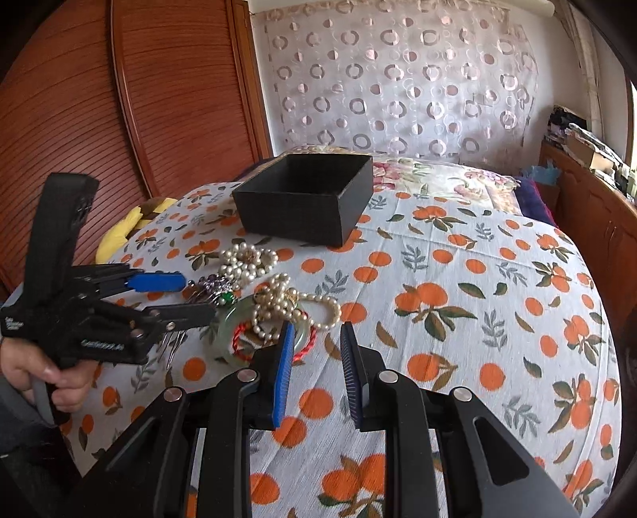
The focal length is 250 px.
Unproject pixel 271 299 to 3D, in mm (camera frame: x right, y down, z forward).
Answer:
(-33, 23, 175)

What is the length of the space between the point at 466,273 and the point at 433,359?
0.096m

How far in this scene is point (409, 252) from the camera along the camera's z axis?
22.5 cm

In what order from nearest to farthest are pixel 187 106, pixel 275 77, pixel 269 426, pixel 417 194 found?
1. pixel 269 426
2. pixel 417 194
3. pixel 187 106
4. pixel 275 77

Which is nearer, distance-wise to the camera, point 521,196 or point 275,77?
point 521,196

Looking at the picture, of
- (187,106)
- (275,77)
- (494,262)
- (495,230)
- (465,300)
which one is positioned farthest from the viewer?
(275,77)

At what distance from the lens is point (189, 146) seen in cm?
88.6

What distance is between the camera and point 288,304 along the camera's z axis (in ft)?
0.571

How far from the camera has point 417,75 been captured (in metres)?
1.335

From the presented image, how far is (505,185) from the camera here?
2.979 ft

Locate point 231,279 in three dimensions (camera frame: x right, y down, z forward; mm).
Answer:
(-77, 10, 213)

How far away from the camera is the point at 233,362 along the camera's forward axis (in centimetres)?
16.1

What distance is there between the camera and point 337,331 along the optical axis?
0.172 meters

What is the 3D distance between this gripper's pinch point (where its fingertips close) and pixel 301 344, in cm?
3.7

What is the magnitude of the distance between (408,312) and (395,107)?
2.027 meters

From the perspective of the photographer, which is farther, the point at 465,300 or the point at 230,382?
the point at 465,300

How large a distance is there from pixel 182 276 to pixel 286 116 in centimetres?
229.7

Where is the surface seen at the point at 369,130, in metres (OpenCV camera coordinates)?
(0.446, -1.173, 1.827)

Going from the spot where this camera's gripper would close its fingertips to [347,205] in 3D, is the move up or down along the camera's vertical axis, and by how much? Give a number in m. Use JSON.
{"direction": "up", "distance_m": 0.096}

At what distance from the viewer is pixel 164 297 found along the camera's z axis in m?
0.222

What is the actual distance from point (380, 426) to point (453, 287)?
158 mm

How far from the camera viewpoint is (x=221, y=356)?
0.167 m

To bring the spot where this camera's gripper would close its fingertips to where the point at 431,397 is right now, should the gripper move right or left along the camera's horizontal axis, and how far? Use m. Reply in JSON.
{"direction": "right", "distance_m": 0.038}

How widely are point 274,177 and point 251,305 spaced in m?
0.191

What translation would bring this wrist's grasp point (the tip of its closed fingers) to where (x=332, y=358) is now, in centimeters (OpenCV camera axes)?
(0.9, 2.4, 2.7)

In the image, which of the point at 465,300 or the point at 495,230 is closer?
the point at 465,300

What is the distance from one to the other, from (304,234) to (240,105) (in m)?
1.271
